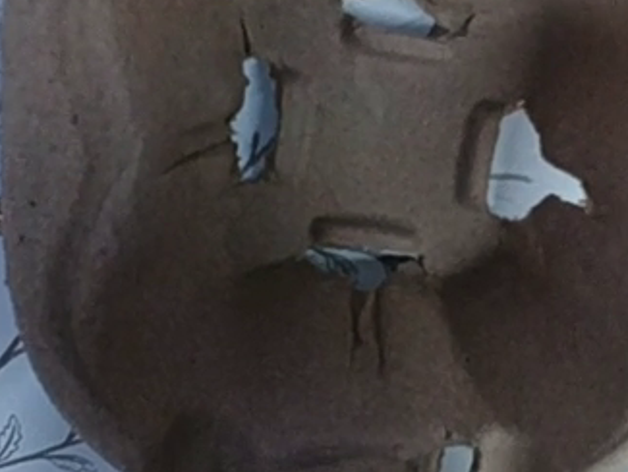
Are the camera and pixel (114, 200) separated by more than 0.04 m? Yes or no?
yes
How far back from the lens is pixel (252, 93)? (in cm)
11.4 cm
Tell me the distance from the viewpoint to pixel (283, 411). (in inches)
4.0 in
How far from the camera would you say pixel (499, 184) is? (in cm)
12.3 cm
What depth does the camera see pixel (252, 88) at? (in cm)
11.4 cm
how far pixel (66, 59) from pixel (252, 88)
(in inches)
2.0 in
